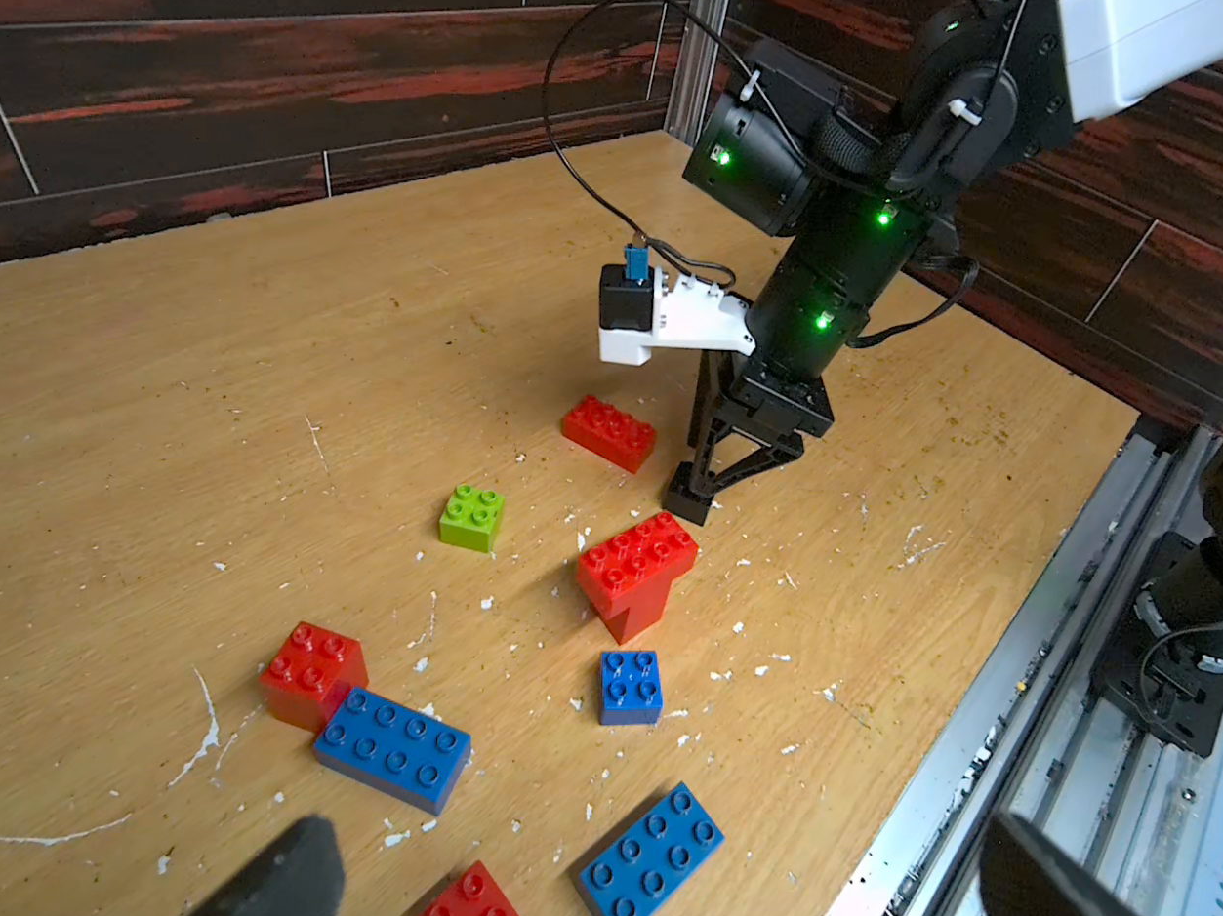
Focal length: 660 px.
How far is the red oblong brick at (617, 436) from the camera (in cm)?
47.9
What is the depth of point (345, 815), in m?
0.300
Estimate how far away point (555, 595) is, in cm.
39.9
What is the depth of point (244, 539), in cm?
38.3
